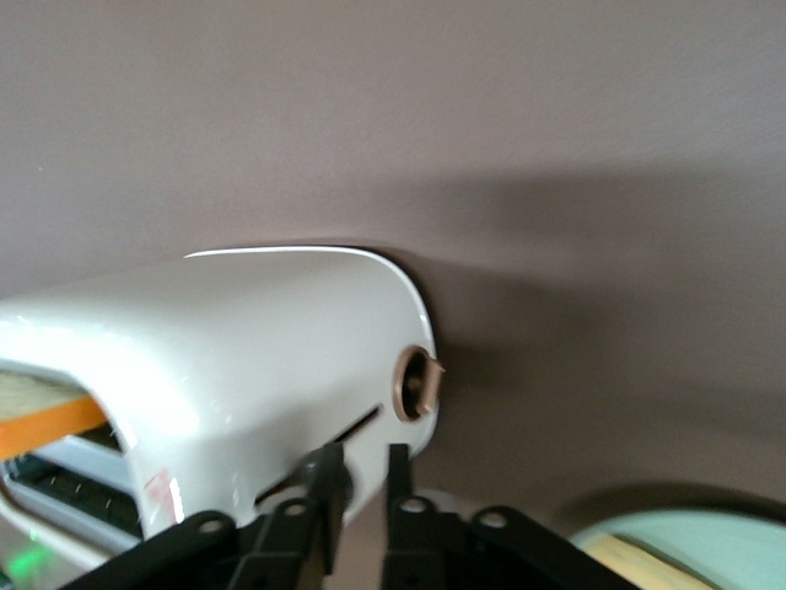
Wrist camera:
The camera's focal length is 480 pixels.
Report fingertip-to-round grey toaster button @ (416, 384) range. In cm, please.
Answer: approx. 8.8 cm
